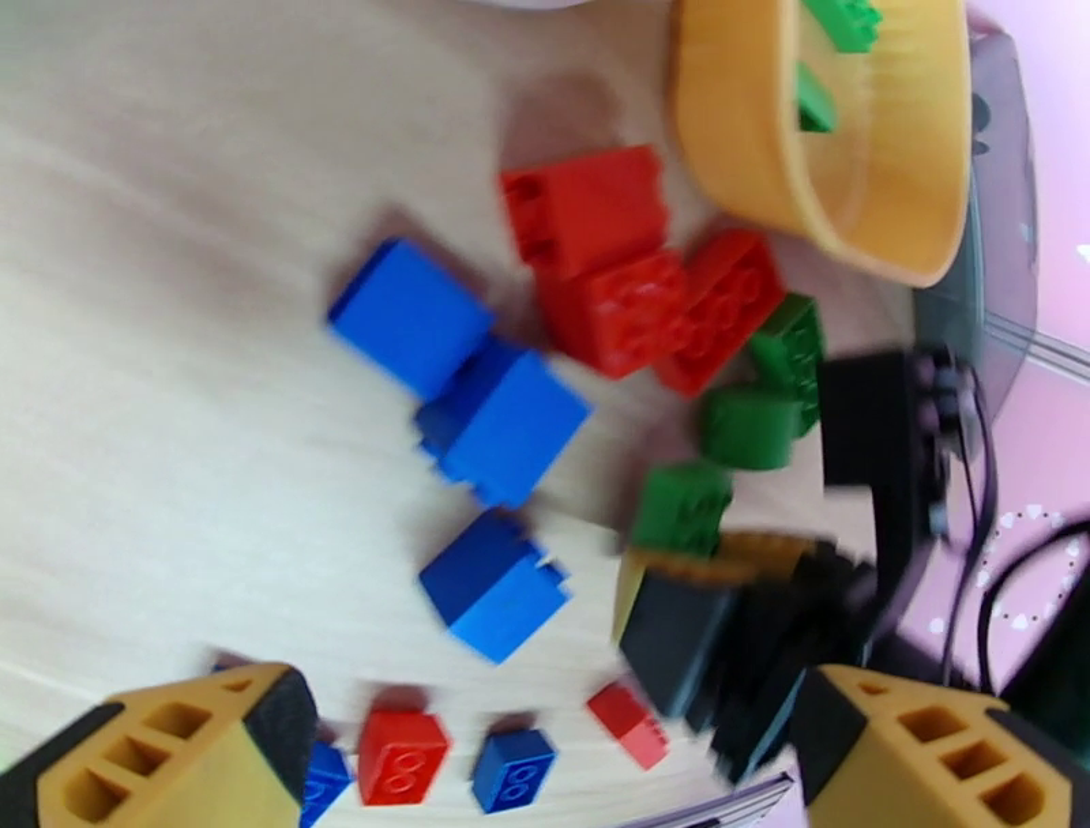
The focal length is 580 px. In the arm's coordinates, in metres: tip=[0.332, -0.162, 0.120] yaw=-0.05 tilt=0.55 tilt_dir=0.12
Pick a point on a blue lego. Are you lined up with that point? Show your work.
Blue lego: pixel (493, 590)
Spot straight below the gripper: (375, 462)
Gap right in the image ≈ 0.025 m
Gap up in the image ≈ -0.039 m
Image right, in the arm's axes = (cos(yaw), sin(yaw)) = (cos(-0.05), sin(-0.05)) = (0.999, -0.050)
Image up, in the arm's axes = (-sin(yaw), cos(yaw)) = (0.050, 0.999)
Move = gap right × image right + gap up × image up = 0.025 × (0.999, -0.050) + (-0.039) × (0.050, 0.999) = (0.023, -0.040) m
Target = tip + move = (0.332, -0.162) + (0.023, -0.040) = (0.355, -0.202) m
Distance to move = √(0.023² + (-0.040)²) = 0.046 m
Lined up (within 0.02 m)? 0.046 ≥ 0.02, so no
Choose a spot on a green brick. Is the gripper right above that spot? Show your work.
Green brick: pixel (687, 496)
Spot straight below the gripper: (375, 462)
Gap right in the image ≈ 0.104 m
Gap up in the image ≈ -0.025 m
Image right, in the arm's axes = (cos(yaw), sin(yaw)) = (cos(-0.05), sin(-0.05)) = (0.999, -0.050)
Image up, in the arm's axes = (-sin(yaw), cos(yaw)) = (0.050, 0.999)
Move = gap right × image right + gap up × image up = 0.104 × (0.999, -0.050) + (-0.025) × (0.050, 0.999) = (0.103, -0.030) m
Target = tip + move = (0.332, -0.162) + (0.103, -0.030) = (0.435, -0.192) m
Distance to move = √(0.103² + (-0.030)²) = 0.107 m
Lined up (within 0.02 m)? 0.107 ≥ 0.02, so no
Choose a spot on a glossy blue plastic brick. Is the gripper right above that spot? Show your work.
Glossy blue plastic brick: pixel (402, 312)
Spot straight below the gripper: (375, 462)
Gap right in the image ≈ 0.009 m
Gap up in the image ≈ 0.049 m
Image right, in the arm's axes = (cos(yaw), sin(yaw)) = (cos(-0.05), sin(-0.05)) = (0.999, -0.050)
Image up, in the arm's axes = (-sin(yaw), cos(yaw)) = (0.050, 0.999)
Move = gap right × image right + gap up × image up = 0.009 × (0.999, -0.050) + 0.049 × (0.050, 0.999) = (0.011, 0.049) m
Target = tip + move = (0.332, -0.162) + (0.011, 0.049) = (0.343, -0.113) m
Distance to move = √(0.011² + 0.049²) = 0.050 m
Lined up (within 0.02 m)? 0.050 ≥ 0.02, so no
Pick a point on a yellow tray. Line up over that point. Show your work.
Yellow tray: pixel (876, 188)
Spot straight below the gripper: (375, 462)
Gap right in the image ≈ 0.248 m
Gap up in the image ≈ 0.104 m
Image right, in the arm's axes = (cos(yaw), sin(yaw)) = (cos(-0.05), sin(-0.05)) = (0.999, -0.050)
Image up, in the arm's axes = (-sin(yaw), cos(yaw)) = (0.050, 0.999)
Move = gap right × image right + gap up × image up = 0.248 × (0.999, -0.050) + 0.104 × (0.050, 0.999) = (0.253, 0.091) m
Target = tip + move = (0.332, -0.162) + (0.253, 0.091) = (0.585, -0.071) m
Distance to move = √(0.253² + 0.091²) = 0.269 m
Lined up to begin with (within 0.02 m)? 0.269 ≥ 0.02, so no
